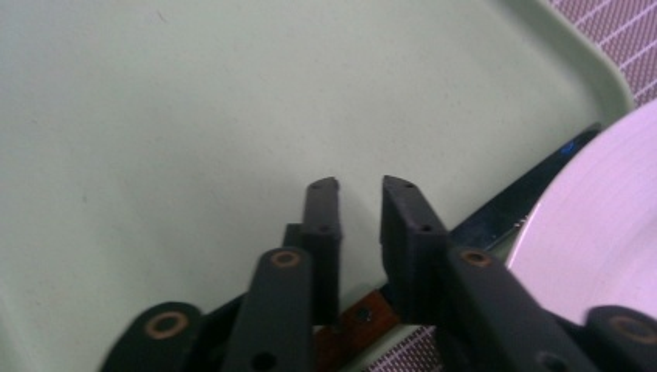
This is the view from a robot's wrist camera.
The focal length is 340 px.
### Tell me the distance from the viewpoint to pixel 19,99. Measure in mm. No need to be exact.
About 160 mm

### Looking at this photo, what's the depth of the knife located at 526,189 in mm? No need to be exact.
About 133 mm

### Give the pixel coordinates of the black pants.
This photo doesn't show any black pants.

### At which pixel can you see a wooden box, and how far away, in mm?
There isn't a wooden box in this view.

### What distance is pixel 209,67 from the camera at in mm? No need to be exact.
About 154 mm

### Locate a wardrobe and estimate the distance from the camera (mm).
No wardrobe in view, so I can't say.

